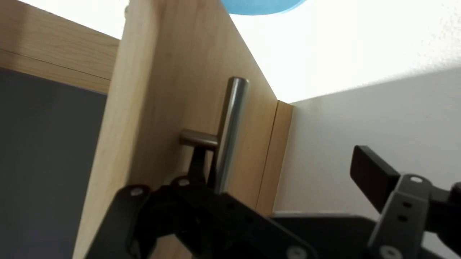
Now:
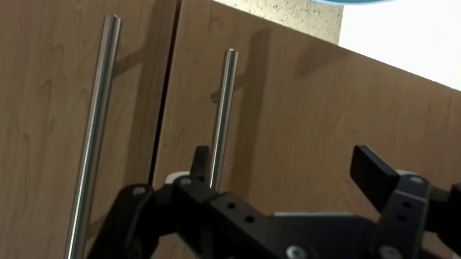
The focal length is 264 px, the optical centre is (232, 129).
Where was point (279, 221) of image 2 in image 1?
on the gripper
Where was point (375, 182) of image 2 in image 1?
on the gripper
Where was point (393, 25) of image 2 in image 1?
[256, 39]
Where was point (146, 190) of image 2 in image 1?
on the gripper
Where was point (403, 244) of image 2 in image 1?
on the gripper
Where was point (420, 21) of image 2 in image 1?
[272, 40]
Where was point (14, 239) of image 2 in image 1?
out of view
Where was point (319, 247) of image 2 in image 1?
on the gripper
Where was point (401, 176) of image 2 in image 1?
on the gripper
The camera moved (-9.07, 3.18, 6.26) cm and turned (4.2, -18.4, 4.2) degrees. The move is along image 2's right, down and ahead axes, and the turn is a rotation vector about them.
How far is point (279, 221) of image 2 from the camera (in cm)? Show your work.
In image 1: it moves with the camera, so can't triangulate
Depth ≈ 8.5 cm
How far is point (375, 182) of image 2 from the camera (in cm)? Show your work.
In image 1: it moves with the camera, so can't triangulate
Depth ≈ 13.4 cm
